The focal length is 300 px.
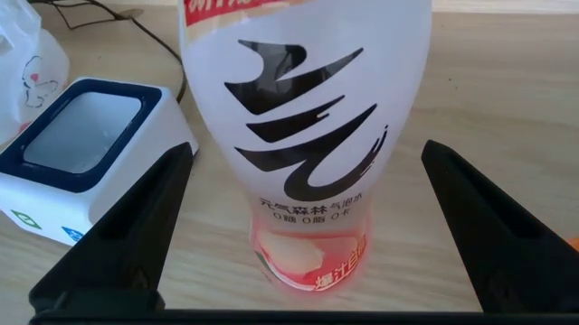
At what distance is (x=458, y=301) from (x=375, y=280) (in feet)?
0.153

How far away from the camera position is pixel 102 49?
41.7 cm

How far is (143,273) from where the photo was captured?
0.256ft

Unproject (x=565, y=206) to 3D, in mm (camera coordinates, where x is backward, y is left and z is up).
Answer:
(-205, -190, -30)

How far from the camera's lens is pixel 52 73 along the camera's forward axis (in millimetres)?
334

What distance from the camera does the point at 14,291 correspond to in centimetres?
19.6

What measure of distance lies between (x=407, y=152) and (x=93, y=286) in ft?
0.766

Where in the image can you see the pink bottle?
(302, 135)

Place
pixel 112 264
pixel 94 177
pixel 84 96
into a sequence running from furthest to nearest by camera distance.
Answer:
pixel 84 96, pixel 94 177, pixel 112 264

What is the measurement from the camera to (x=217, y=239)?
20.9cm

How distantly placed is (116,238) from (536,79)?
1.229 ft

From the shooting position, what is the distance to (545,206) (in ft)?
0.678

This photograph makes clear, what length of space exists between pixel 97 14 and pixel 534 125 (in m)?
0.631

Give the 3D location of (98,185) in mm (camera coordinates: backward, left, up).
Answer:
(-170, 111, -13)

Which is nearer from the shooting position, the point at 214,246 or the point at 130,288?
the point at 130,288

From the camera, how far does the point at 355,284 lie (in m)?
0.182

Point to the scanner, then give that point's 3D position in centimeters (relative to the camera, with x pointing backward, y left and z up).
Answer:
(81,154), at (-19.1, 13.6, 0.5)

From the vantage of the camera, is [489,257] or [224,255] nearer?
[489,257]

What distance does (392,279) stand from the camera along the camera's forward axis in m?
0.183
